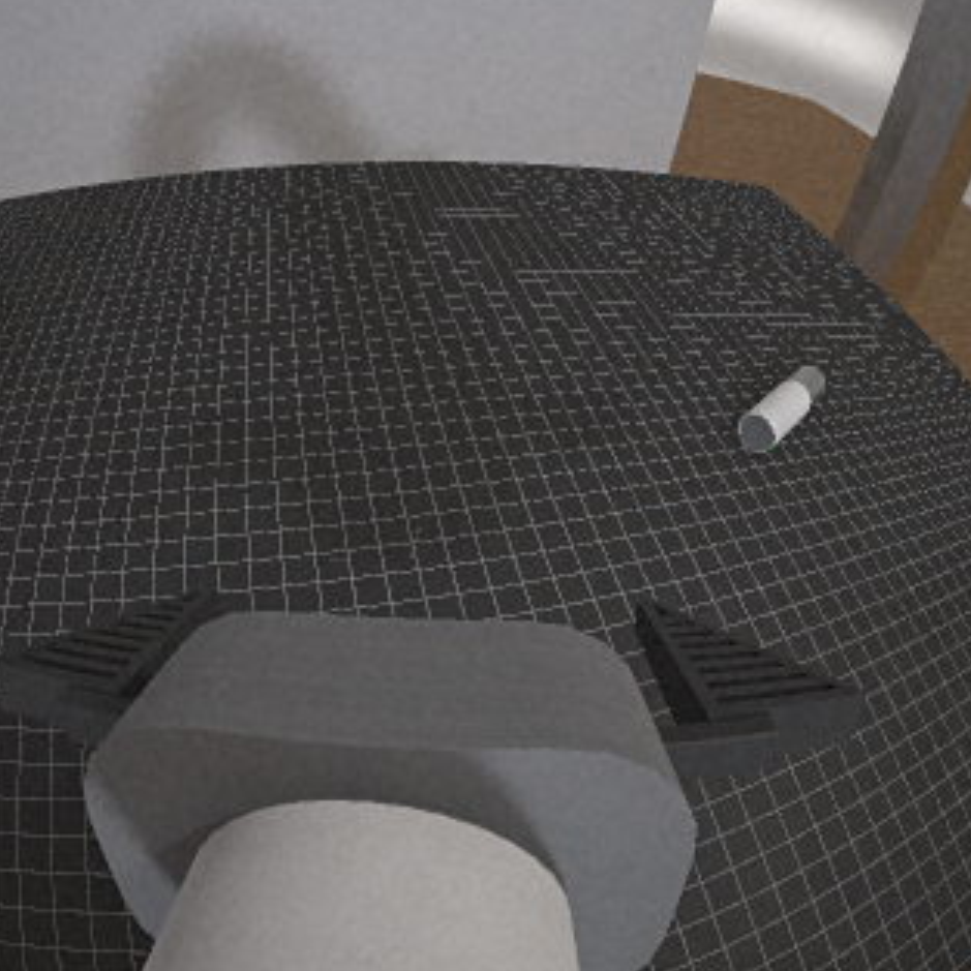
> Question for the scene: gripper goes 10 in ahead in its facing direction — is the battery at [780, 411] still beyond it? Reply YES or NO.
NO
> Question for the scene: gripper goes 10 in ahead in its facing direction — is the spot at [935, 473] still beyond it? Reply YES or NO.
NO
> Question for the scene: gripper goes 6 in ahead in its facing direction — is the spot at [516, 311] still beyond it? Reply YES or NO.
YES
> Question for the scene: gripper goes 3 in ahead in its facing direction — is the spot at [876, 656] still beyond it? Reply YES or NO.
NO
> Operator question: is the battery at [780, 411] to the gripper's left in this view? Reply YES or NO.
NO
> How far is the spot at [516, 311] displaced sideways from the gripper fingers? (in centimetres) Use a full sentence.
Measured sideways from the fingers, the position of the spot at [516, 311] is 3.7 cm right.
